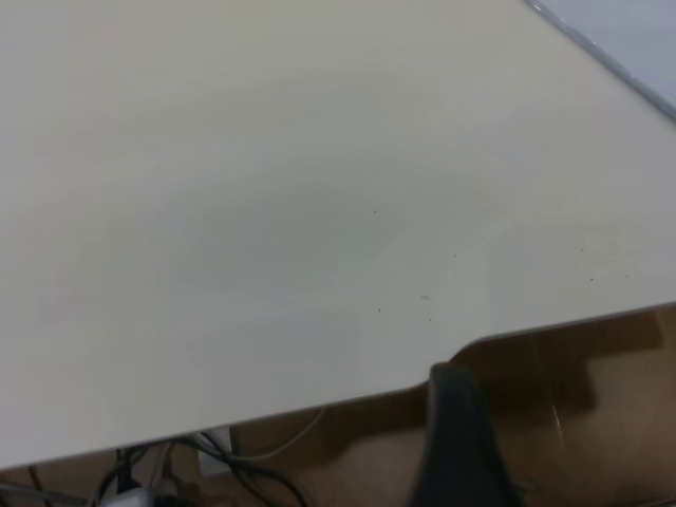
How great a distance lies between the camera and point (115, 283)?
1.548 feet

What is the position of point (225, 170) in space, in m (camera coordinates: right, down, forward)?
(-0.092, -0.070, 0.501)

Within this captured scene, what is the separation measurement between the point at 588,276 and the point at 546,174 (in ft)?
0.278

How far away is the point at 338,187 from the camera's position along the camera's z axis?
1.629ft

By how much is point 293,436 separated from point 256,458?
0.248 feet

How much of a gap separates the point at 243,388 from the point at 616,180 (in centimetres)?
31.9

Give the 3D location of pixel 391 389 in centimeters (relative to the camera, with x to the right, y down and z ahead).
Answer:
(3.2, 8.9, 44.8)

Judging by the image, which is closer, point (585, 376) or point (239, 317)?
point (239, 317)

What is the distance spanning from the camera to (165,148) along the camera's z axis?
19.91 inches

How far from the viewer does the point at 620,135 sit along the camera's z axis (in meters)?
0.510

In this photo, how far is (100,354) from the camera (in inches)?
17.95

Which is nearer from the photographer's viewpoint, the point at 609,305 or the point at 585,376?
the point at 609,305

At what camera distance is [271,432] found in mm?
1182

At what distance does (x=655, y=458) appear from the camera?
117.6 centimetres

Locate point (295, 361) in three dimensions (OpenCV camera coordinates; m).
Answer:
(-0.035, 0.071, 0.454)

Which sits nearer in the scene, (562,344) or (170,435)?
(170,435)

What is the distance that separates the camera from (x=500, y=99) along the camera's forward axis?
520mm

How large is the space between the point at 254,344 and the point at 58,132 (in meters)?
0.231

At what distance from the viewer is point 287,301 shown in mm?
468

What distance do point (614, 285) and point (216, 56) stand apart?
1.171 ft

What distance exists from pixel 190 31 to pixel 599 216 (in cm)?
35.7
